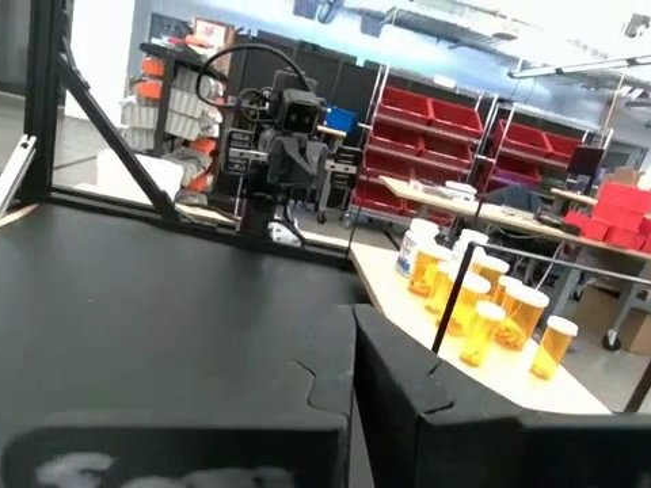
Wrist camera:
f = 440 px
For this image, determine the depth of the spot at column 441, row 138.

Approx. 173.6 inches.

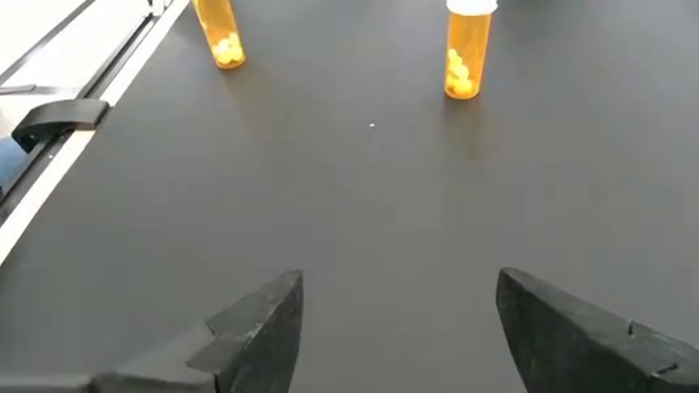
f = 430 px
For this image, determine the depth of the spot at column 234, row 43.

Approx. 12.2 inches.

